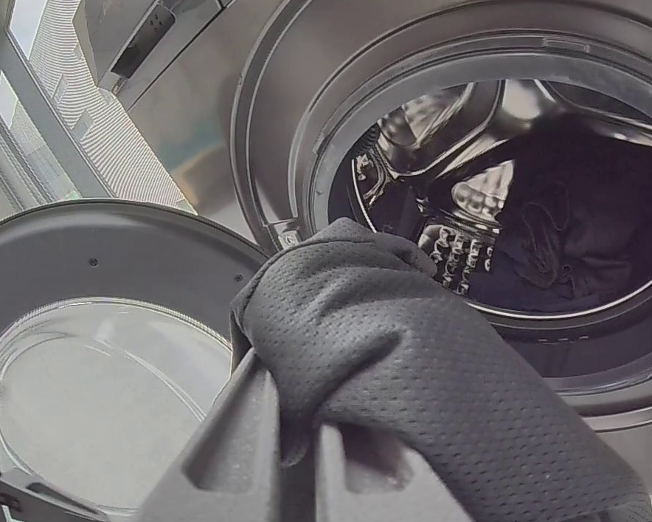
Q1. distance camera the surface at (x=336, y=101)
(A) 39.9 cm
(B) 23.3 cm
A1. (B) 23.3 cm

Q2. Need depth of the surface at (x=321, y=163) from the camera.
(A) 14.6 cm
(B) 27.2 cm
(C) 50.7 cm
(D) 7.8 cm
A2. (B) 27.2 cm

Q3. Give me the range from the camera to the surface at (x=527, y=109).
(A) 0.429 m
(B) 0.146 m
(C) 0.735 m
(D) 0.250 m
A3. (A) 0.429 m

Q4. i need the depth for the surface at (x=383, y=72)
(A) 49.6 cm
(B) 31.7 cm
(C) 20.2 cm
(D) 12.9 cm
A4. (C) 20.2 cm

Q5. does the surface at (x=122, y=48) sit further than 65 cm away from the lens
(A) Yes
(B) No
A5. (B) No

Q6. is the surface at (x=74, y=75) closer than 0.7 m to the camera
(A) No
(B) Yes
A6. (A) No

